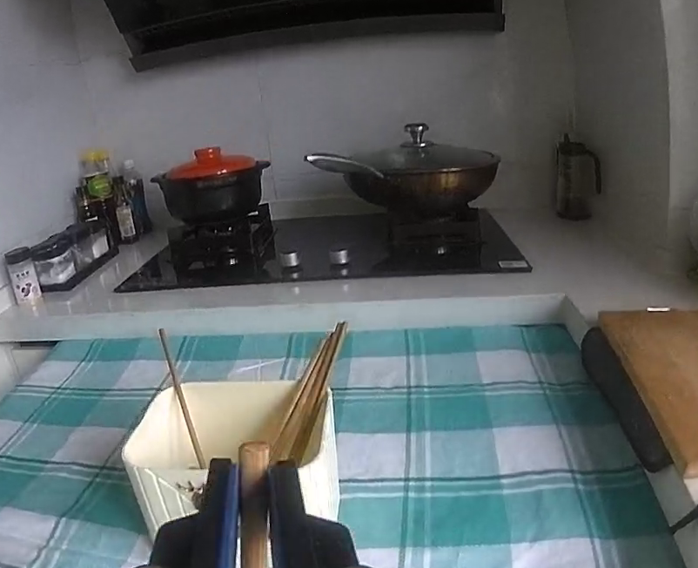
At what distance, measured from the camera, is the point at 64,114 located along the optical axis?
45.82 inches

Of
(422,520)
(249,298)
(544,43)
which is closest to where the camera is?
(422,520)

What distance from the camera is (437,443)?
56.8 cm

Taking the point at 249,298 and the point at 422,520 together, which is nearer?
the point at 422,520

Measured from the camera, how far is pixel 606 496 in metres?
0.462

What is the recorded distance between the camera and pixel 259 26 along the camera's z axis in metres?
1.124

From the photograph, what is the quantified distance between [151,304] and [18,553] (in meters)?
0.520

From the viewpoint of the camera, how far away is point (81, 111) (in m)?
1.245

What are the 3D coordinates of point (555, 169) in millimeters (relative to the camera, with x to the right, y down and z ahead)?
(532, -293, 1270)

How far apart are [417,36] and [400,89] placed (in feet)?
0.465

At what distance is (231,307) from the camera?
2.714ft

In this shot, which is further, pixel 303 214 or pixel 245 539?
pixel 303 214

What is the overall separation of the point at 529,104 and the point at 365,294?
744 mm

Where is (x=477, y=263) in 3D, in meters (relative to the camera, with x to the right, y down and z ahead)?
(0.226, -0.038, 0.920)

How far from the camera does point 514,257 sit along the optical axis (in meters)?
0.924

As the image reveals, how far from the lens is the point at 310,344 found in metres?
0.796

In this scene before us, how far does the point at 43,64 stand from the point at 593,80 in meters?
1.281

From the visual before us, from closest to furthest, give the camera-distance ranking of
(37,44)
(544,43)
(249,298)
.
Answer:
(249,298)
(37,44)
(544,43)

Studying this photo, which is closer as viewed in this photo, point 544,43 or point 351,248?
point 351,248

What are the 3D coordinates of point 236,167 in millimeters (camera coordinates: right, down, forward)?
(-218, -233, 1030)

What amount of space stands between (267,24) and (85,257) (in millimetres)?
676

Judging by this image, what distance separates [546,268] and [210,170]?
0.657 meters

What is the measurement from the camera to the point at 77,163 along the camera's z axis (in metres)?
1.223
